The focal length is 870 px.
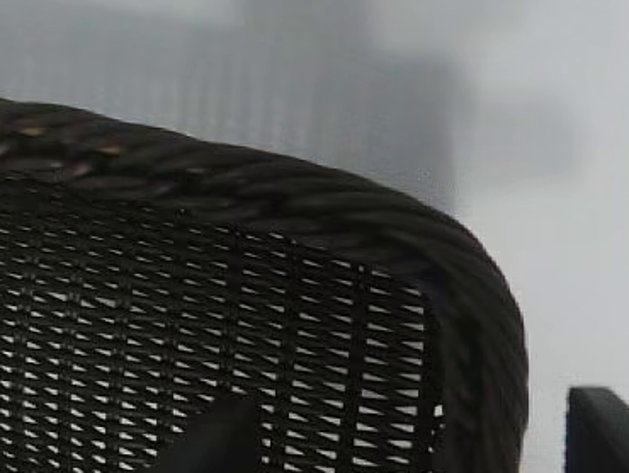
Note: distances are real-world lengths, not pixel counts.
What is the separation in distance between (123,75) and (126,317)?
0.362 ft

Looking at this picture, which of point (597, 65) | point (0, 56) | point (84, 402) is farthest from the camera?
point (0, 56)

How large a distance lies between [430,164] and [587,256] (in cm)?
7.0

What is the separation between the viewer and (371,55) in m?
0.351

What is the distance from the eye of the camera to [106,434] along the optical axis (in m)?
0.358

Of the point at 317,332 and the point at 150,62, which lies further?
the point at 150,62

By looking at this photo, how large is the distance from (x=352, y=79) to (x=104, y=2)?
12.5 cm

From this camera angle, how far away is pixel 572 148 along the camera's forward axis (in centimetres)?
31.8

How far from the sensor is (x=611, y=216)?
31.2 cm

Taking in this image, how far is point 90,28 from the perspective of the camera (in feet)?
1.325

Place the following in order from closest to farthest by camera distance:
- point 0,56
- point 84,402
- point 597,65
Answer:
point 597,65
point 84,402
point 0,56

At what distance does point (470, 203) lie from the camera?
333 mm

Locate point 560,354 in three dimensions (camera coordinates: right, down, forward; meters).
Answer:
(0.091, 0.044, 0.319)

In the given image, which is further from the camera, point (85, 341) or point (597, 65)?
point (85, 341)

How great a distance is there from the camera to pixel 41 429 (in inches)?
14.36

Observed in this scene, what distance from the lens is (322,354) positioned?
1.088ft

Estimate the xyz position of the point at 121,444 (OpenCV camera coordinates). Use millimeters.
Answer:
(-76, 83, 357)

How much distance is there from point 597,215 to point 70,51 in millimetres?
245

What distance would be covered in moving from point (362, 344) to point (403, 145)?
0.081 metres

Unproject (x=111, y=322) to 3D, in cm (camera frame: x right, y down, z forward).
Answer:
(-8.1, 3.5, 36.1)

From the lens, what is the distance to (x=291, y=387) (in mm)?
335

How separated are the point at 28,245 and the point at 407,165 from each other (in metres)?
0.157

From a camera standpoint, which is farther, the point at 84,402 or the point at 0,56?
the point at 0,56
